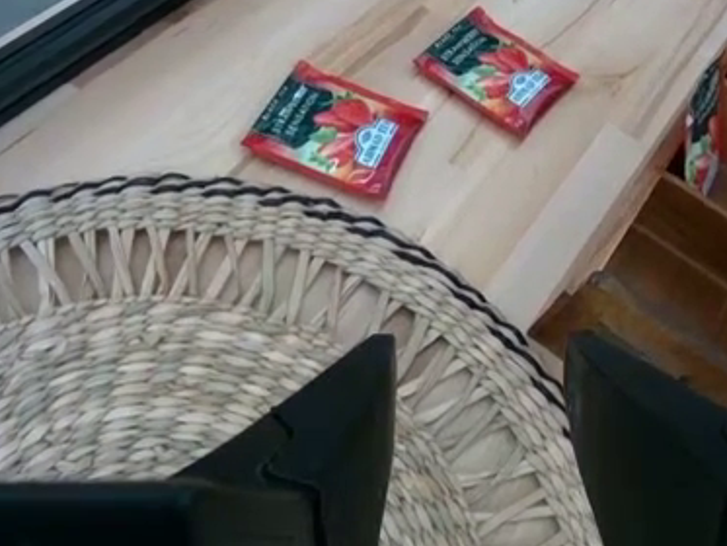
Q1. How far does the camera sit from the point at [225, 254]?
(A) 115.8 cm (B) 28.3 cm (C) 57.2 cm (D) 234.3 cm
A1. (B)

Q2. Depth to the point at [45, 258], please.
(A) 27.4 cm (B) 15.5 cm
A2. (A)

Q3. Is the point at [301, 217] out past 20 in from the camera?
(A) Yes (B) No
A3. (B)

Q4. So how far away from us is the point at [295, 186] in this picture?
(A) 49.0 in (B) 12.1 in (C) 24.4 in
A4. (B)

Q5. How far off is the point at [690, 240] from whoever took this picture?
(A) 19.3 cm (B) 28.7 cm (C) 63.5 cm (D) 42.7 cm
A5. (B)

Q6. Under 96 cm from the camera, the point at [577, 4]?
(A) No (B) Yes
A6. (B)

